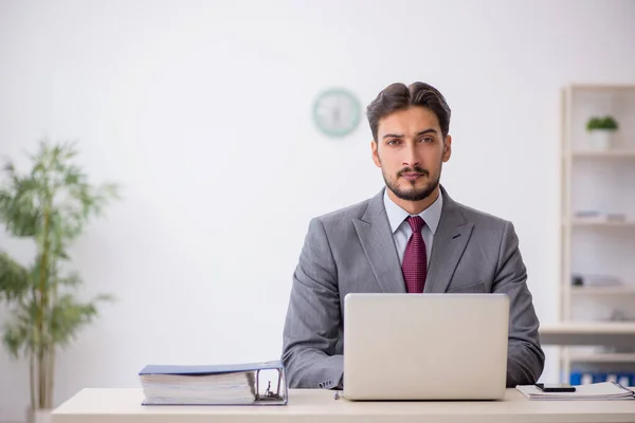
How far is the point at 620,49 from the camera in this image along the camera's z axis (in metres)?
5.35

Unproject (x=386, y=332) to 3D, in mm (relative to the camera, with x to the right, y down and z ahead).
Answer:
(147, 257, 1813)

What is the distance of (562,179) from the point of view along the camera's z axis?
5.16 m

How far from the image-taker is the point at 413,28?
5.30m

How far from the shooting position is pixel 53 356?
192 inches

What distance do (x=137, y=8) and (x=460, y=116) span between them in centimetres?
210

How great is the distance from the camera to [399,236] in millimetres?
2543

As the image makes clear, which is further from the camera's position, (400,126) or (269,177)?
(269,177)

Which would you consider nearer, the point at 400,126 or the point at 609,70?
the point at 400,126

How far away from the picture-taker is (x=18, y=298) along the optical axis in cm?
477

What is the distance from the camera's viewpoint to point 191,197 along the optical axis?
17.3ft

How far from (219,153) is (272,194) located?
0.41 m

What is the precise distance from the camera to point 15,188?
186 inches

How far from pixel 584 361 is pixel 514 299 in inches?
116

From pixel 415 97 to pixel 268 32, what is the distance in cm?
297

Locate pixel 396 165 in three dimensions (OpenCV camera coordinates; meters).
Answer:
(0.22, -0.13, 2.43)

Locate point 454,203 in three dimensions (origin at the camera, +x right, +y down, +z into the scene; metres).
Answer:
(0.41, -0.02, 2.59)

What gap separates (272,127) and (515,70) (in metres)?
1.56

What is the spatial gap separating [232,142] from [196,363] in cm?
137

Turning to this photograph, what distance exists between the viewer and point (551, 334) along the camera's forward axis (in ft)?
14.4
